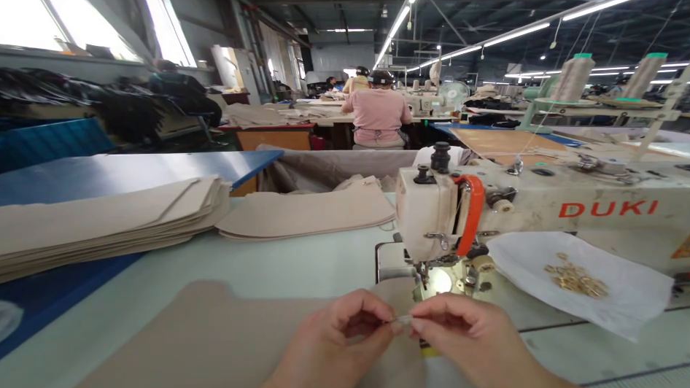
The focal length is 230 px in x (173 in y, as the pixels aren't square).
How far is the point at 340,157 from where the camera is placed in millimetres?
1052

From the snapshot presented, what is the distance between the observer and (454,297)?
0.223m

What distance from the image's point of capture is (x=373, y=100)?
55.63 inches

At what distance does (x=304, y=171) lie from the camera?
3.695 ft

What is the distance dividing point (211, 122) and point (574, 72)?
4205mm

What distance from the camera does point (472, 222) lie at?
6.46 inches

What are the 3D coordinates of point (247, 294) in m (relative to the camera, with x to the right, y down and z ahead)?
(-0.108, 0.157, 0.352)

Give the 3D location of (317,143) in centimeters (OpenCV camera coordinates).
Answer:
(-18.6, -49.3, 176.6)

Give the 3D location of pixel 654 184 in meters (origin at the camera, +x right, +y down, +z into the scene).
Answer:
(0.299, -0.007, 0.158)

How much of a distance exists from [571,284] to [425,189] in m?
0.305

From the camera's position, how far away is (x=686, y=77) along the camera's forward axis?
0.899ft

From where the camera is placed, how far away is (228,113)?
1.730 metres

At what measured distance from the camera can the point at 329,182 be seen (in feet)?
3.668

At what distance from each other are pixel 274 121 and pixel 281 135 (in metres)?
0.181

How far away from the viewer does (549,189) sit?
17.4cm

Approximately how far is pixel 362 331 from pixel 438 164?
227 mm

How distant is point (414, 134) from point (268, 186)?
1.429 meters
